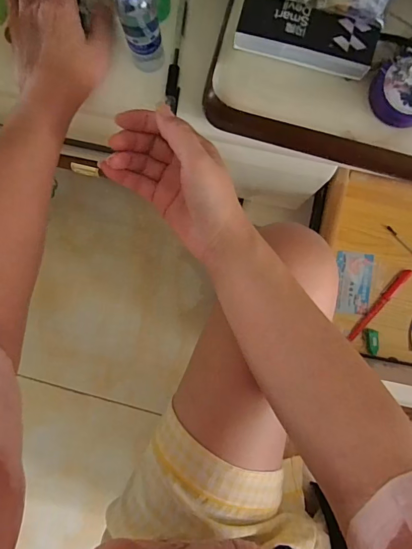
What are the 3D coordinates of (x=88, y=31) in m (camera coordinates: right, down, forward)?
(-0.108, -0.223, 0.359)

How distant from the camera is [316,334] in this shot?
0.928 ft

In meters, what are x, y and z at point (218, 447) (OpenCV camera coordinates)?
(0.012, 0.157, 0.356)

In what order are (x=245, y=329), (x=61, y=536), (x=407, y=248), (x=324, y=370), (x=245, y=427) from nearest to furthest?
(x=324, y=370), (x=245, y=329), (x=245, y=427), (x=407, y=248), (x=61, y=536)

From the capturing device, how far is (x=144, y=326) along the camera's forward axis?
0.804 meters

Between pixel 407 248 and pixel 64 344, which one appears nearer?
pixel 407 248

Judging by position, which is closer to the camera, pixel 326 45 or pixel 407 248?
pixel 326 45

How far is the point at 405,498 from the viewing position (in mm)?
240

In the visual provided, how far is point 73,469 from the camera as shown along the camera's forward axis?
2.491 feet

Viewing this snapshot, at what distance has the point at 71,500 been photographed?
738mm

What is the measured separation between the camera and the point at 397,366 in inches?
23.01

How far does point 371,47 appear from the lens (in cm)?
29.2

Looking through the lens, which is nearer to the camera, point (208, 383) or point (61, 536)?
point (208, 383)

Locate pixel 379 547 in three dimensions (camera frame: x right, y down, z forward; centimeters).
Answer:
(9.9, 15.5, 22.2)

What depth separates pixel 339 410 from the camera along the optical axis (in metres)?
0.266

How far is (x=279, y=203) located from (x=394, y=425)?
41.8cm

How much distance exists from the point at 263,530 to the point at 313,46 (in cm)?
43.7

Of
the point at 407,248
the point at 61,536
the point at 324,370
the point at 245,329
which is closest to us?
the point at 324,370

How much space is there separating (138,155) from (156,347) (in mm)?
529

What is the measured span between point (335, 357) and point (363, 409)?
3.8cm

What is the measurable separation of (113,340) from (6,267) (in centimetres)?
53.9

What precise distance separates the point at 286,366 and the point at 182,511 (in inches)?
7.56

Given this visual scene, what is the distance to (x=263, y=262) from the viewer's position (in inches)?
11.56
